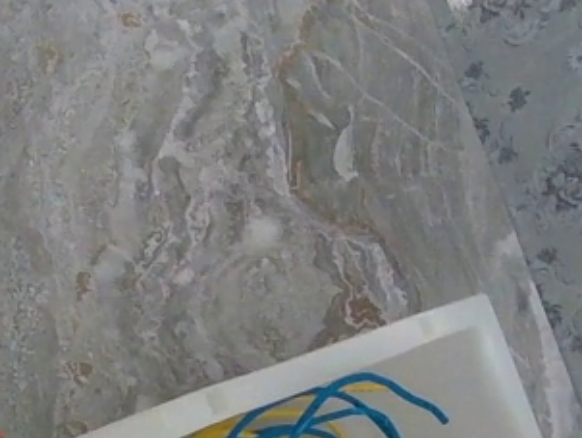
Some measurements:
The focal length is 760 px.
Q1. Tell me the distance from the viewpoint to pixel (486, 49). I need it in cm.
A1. The depth is 46.9 cm.

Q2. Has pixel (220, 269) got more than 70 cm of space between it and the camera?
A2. no

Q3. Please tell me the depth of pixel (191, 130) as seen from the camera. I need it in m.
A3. 0.340 m from the camera.

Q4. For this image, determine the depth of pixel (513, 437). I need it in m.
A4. About 0.277 m.

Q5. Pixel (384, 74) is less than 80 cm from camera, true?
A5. yes

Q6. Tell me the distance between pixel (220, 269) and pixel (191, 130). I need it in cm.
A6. I'd say 6.5 cm.

